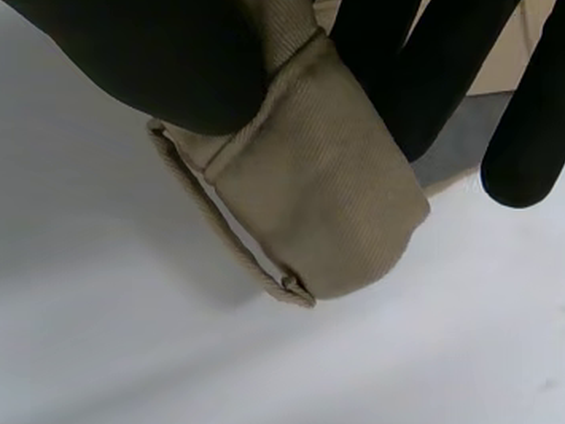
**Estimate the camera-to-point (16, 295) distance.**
7.6 inches

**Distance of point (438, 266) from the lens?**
9.8 inches

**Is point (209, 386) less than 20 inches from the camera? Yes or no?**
yes

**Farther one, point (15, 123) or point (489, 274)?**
point (489, 274)

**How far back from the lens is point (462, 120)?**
10.2 inches

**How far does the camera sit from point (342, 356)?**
9.0 inches

